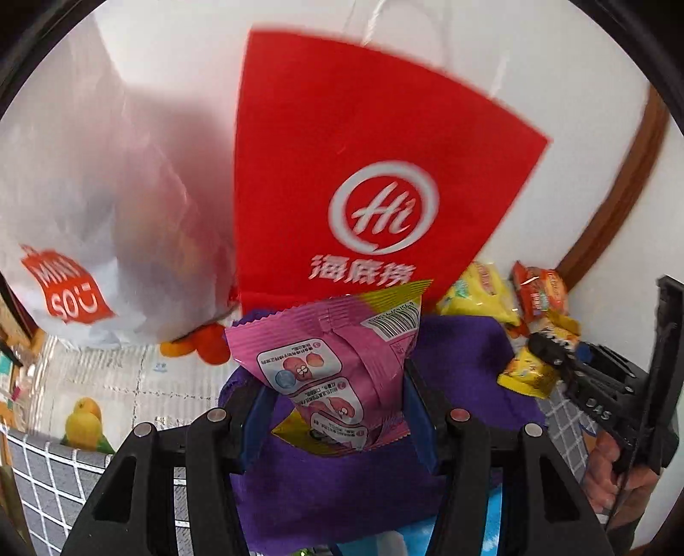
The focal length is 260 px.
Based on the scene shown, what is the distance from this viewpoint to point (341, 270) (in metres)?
0.23

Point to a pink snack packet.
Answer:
(338, 368)

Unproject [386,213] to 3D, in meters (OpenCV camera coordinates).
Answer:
(0.037, -0.064, 0.192)

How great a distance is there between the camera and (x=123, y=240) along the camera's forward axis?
124 millimetres

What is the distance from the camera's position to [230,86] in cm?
16.5

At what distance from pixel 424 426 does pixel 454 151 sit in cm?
17.1

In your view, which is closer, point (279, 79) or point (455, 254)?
point (279, 79)

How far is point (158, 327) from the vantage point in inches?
7.91

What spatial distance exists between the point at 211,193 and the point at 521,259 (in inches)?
21.57

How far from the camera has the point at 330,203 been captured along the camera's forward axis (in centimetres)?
18.0

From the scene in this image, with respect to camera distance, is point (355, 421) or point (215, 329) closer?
point (355, 421)

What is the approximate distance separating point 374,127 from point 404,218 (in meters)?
0.08

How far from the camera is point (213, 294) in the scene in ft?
0.80

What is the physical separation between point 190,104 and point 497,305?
1.527 feet

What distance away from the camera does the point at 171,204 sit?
16.9 cm

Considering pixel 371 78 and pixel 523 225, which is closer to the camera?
pixel 371 78

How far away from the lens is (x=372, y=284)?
0.25m

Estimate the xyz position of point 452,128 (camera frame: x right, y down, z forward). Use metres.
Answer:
(0.076, -0.112, 0.136)
